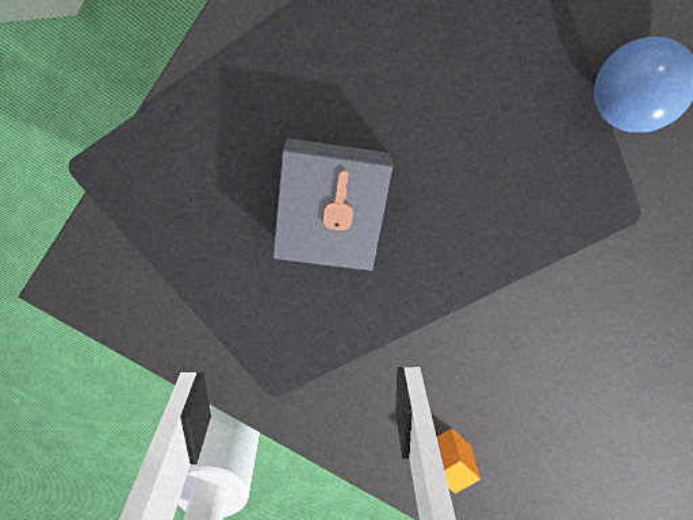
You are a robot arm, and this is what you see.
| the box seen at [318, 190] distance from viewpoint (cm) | 40.6 |
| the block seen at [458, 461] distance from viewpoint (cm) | 54.6 |
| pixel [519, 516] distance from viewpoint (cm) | 66.1 |
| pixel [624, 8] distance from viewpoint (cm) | 38.5 |
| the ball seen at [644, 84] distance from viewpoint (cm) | 35.0 |
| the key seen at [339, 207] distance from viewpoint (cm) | 41.0 |
